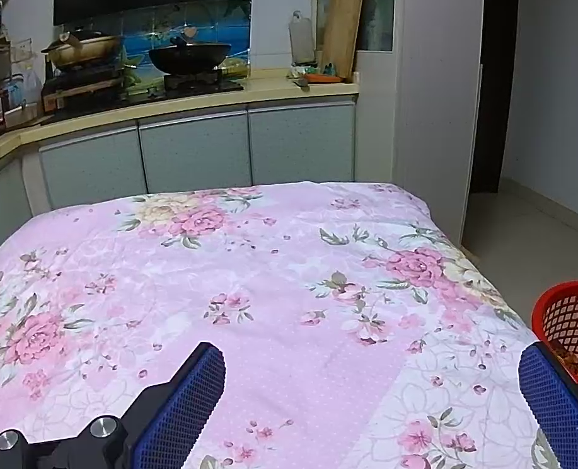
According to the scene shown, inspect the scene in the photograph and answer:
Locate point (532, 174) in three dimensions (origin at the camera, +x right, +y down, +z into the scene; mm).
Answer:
(1536, -400, 2108)

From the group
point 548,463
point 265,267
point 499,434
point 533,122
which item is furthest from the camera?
point 533,122

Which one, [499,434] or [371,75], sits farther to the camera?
[371,75]

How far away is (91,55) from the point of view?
3.777 ft

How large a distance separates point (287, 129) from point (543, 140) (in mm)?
1700

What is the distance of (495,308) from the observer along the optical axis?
31.6 cm

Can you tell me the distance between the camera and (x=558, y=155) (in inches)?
73.78

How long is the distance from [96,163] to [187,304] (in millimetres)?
990

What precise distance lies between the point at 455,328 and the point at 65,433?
0.328 metres

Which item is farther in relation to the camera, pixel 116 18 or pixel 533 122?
pixel 533 122

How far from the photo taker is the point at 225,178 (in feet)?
4.246

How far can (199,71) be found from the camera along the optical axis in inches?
53.59

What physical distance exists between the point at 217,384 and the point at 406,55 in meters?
1.098

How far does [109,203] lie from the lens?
57.8 centimetres

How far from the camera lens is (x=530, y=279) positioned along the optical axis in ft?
4.742

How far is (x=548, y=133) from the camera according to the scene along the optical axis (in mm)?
1905

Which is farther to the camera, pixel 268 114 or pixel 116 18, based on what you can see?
pixel 116 18

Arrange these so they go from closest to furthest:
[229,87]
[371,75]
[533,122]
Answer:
1. [371,75]
2. [229,87]
3. [533,122]

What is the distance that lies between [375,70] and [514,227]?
1323 mm

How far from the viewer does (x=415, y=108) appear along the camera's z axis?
3.508ft

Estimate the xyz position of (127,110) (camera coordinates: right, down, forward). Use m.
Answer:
(-0.526, -0.384, 1.113)

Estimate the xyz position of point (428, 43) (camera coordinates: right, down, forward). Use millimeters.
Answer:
(384, -565, 985)

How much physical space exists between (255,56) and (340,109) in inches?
24.44
